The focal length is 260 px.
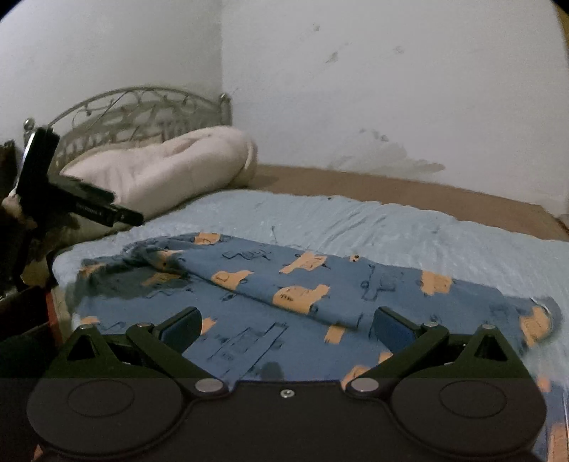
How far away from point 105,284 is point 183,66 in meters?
1.836

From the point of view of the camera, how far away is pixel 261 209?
65.1 centimetres

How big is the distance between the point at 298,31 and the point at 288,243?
1579 millimetres

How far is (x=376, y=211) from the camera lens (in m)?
0.579

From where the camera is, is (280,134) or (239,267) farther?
(280,134)

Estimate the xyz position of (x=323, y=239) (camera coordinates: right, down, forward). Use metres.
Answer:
(0.064, -0.010, 0.471)

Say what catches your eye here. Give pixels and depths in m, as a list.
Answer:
- metal headboard (142,114): 1.370 m
- light blue sheet (356,220): 0.538 m
- rolled pinkish white blanket (167,171): 0.695 m

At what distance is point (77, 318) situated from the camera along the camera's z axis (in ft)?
0.801

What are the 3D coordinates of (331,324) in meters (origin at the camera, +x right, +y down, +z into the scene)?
(0.043, 0.078, 0.253)

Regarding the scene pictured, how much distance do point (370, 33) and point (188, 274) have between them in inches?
59.19

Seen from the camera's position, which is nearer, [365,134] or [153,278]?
[153,278]

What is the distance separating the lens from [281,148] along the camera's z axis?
1.718 m

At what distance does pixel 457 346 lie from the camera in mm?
75

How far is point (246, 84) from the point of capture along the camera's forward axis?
1.682 meters

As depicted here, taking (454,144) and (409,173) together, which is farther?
(409,173)

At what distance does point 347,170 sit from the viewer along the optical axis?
1.489 m

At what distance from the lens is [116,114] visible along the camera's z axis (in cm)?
122.8

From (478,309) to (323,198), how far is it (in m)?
0.531
